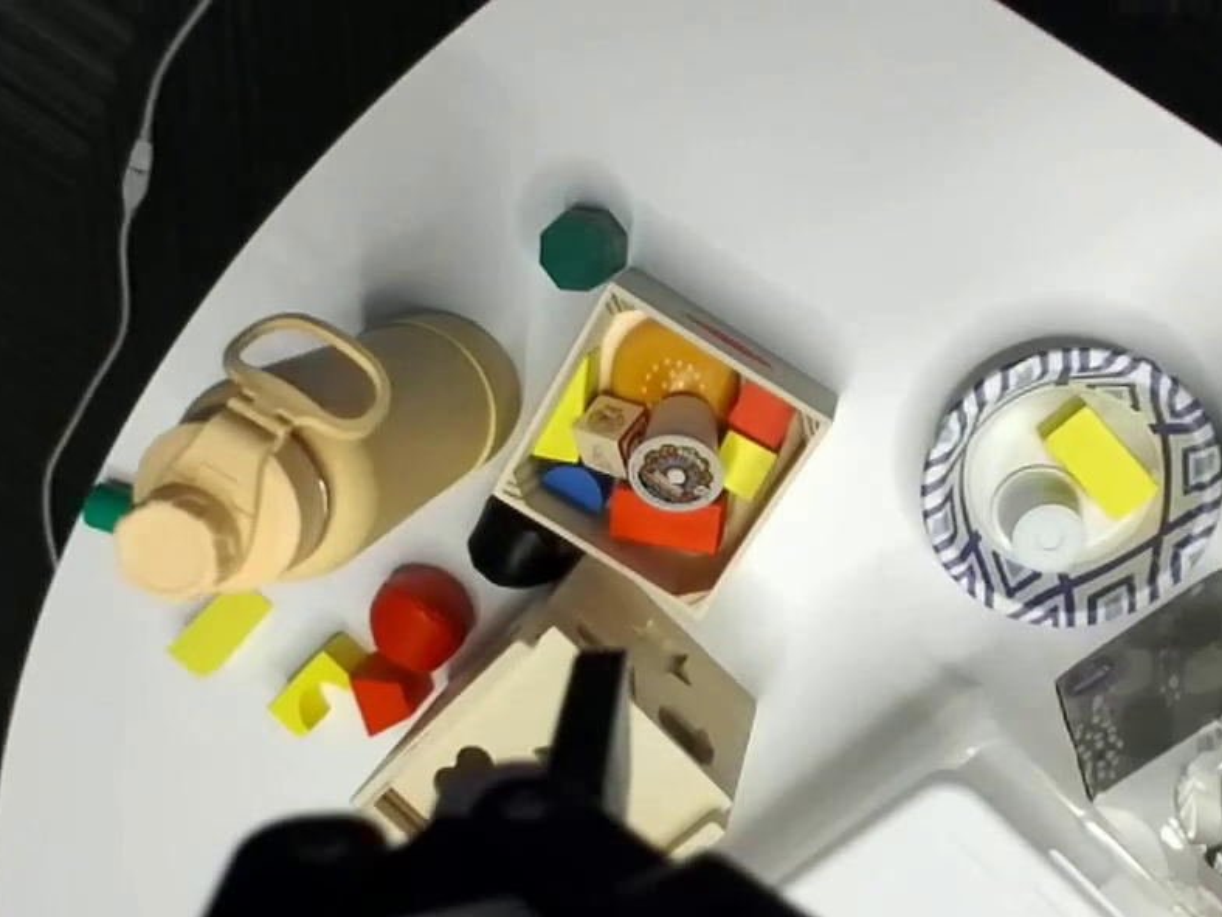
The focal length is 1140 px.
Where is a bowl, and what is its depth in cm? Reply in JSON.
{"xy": [956, 481], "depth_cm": 61.0}
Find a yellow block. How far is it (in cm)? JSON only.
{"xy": [1100, 460], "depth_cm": 58.0}
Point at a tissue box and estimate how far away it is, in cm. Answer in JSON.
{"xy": [1160, 681], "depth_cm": 59.3}
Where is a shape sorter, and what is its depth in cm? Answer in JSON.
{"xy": [514, 714], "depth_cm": 53.9}
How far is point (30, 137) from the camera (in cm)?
138.4
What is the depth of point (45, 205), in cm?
141.0
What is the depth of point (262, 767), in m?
0.743
